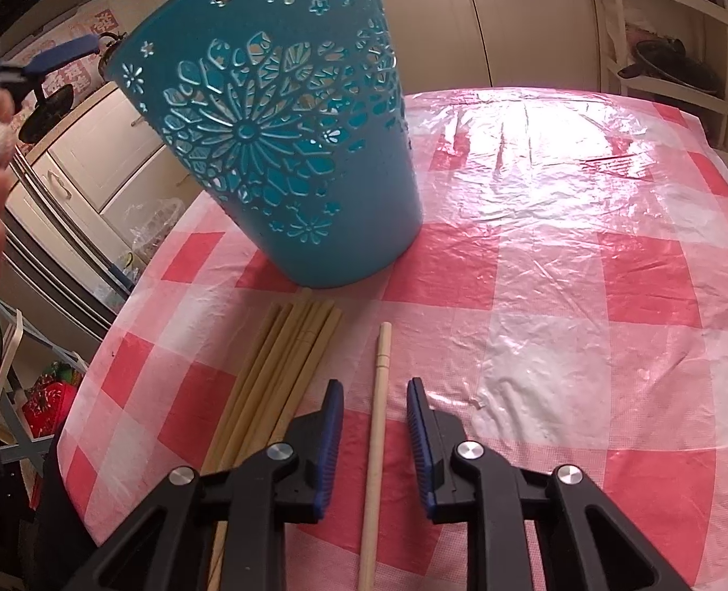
Determine the additional camera distance of the spot at pixel <443, 115> over the spot at pixel <601, 351>. Report lengths in m. Format: JSON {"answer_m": 0.159}
The spot at pixel <443, 115> from the spot at pixel <380, 527>, distance (m)? Format: JSON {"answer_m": 0.312}
Please report how much more distance separates the camera from the spot at pixel <270, 439> than from the spot at pixel <380, 527>. Report lengths in m. Format: JSON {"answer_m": 0.038}
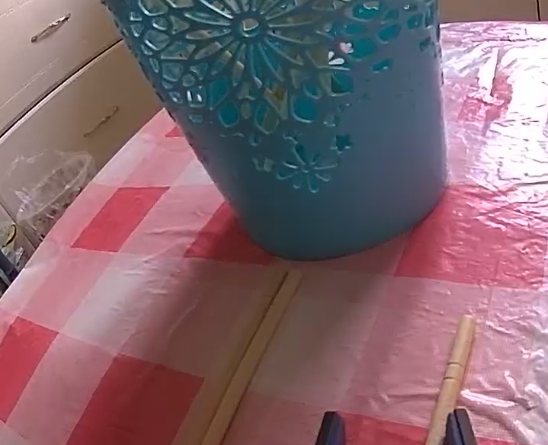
Determine the additional camera distance of the spot at pixel <297, 442> over the spot at pixel <523, 417>. Report lengths in m. Format: JSON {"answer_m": 0.024}
The spot at pixel <94, 367> from the spot at pixel <297, 442>, distance (m)? Format: JSON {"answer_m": 0.111}
Please report how much more distance separates the camera from the spot at pixel <334, 294> than from the spot at pixel <523, 372>. Report lengths in m. Format: JSON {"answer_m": 0.056}
